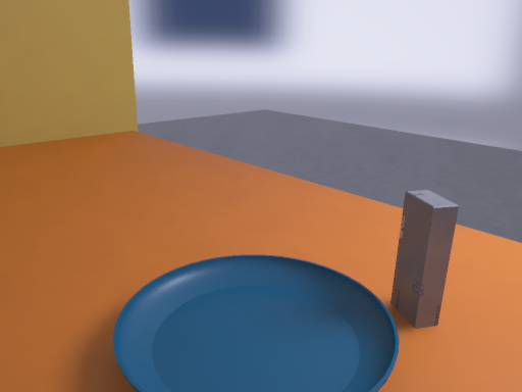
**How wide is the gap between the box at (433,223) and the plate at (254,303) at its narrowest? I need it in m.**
0.027 m

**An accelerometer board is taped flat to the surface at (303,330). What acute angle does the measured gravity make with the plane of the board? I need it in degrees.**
90°

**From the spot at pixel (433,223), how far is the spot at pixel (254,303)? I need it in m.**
0.151 m

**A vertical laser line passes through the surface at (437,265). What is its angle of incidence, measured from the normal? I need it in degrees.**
90°

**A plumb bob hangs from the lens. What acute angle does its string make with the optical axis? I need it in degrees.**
71°

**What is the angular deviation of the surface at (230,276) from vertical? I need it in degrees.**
60°

